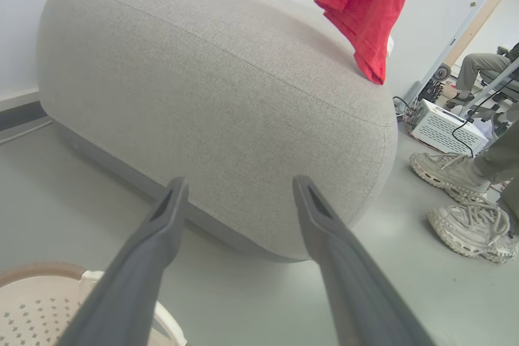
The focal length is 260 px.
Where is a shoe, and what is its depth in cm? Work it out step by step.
Position in the image: (445, 171)
Endpoints: (442, 189), (464, 154)
Size in the image = √((464 - 442)² + (189 - 154)²) = 41 px
True size ≈ 14.1 cm
Distance from the camera = focal length · true size / size in the image = 260 · 14.1 / 41 = 89.4 cm
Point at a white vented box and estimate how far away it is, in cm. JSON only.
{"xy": [436, 121], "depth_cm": 117.2}
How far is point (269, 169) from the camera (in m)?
0.309
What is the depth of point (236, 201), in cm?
34.7
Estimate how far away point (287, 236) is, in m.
0.345
